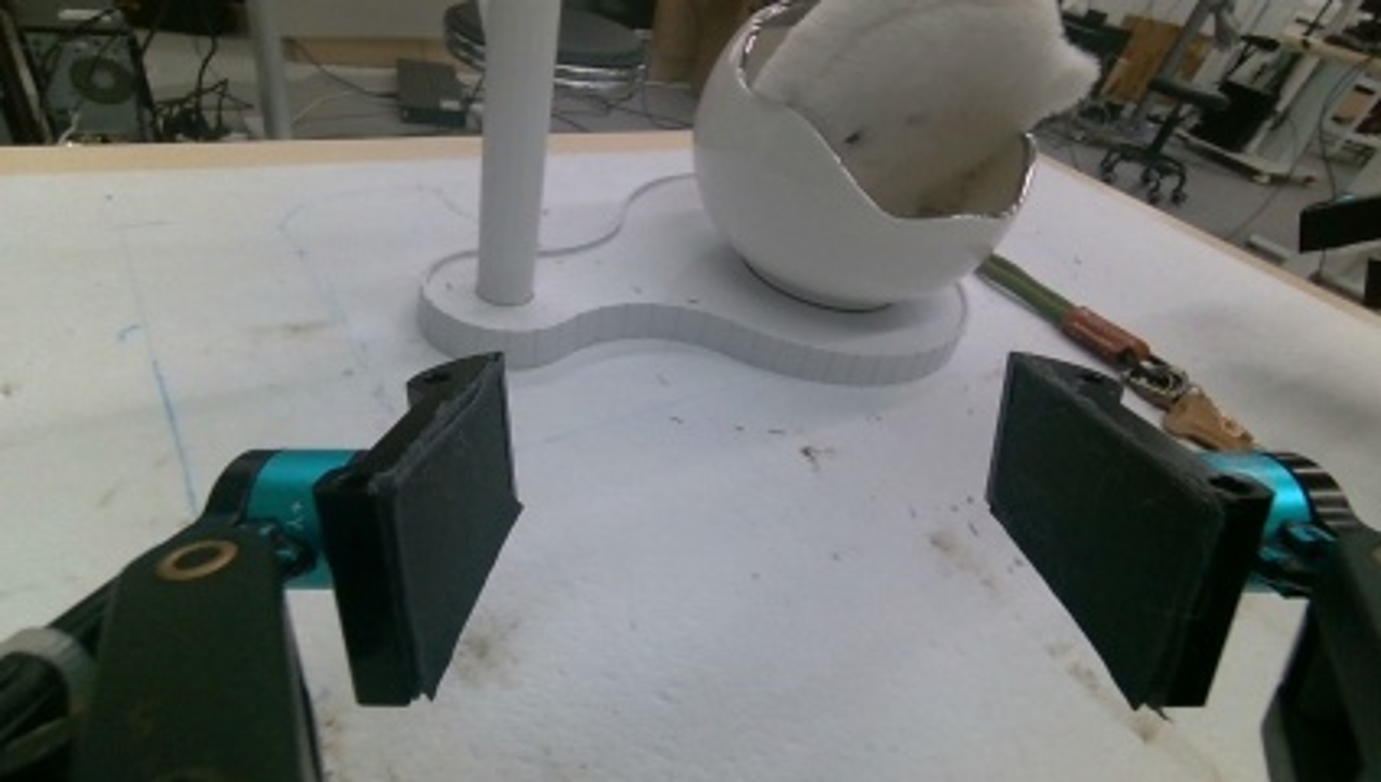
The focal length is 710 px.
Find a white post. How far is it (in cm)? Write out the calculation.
Location: (506, 177)
Edge pixels: (483, 152), (545, 153)
Span in the image = sqrt((545 - 483)^2 + (153 - 152)^2) = 62 px
Real span: about 1.9 cm
Distance from the camera = focal length * real span / span in the image = 710 * 1.9 / 62 = 21.8 cm
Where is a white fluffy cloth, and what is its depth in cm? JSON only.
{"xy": [916, 79], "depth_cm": 25.2}
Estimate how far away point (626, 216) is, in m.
0.335
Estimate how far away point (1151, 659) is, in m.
0.075
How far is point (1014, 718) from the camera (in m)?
0.182
